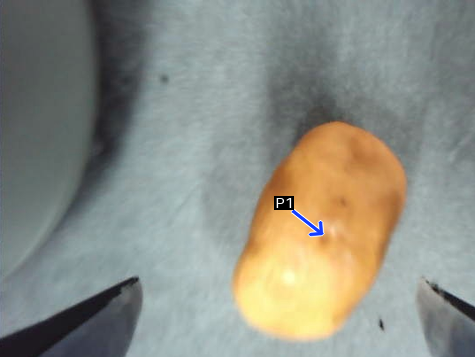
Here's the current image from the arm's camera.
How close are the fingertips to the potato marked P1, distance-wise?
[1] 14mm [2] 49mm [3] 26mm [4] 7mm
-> 3
